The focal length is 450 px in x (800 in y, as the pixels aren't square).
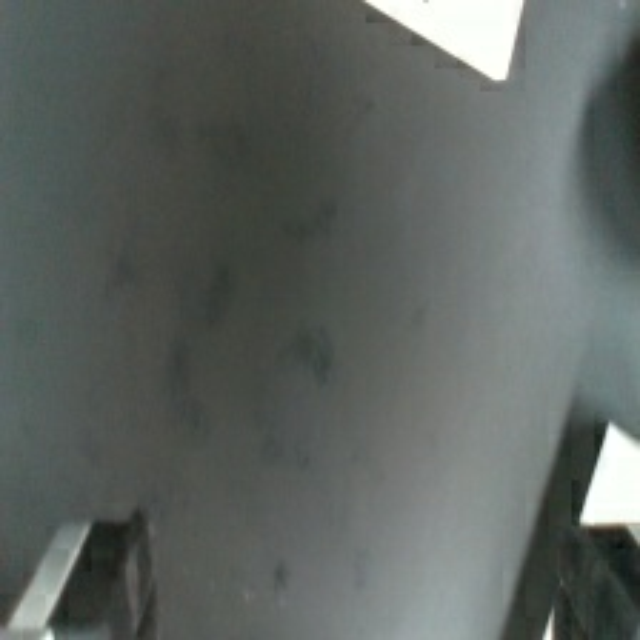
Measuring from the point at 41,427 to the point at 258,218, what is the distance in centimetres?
10.4

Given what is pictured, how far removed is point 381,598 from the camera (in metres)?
0.204

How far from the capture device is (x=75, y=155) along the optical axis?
175 millimetres

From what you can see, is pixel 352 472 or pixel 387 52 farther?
pixel 352 472

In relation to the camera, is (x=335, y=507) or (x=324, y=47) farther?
(x=335, y=507)

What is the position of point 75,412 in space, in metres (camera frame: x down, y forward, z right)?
(0.023, 0.189, -0.104)

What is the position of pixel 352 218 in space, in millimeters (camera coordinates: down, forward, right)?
(-22, 181, 11)

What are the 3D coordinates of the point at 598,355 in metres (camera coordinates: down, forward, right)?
(0.010, 0.191, 0.115)

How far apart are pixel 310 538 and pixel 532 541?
99 mm

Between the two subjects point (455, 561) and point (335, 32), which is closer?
point (335, 32)

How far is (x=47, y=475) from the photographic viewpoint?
0.631 feet

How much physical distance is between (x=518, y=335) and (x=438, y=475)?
47mm

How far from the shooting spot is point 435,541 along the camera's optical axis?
0.658 ft

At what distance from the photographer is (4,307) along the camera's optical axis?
182 millimetres

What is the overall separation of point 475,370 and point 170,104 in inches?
5.40

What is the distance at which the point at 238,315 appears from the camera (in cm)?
18.5

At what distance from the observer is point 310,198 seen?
0.179 m

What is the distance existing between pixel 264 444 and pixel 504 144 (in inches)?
4.70

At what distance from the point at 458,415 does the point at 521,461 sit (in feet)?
0.100

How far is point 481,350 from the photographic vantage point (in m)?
0.189

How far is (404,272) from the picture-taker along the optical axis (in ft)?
0.604
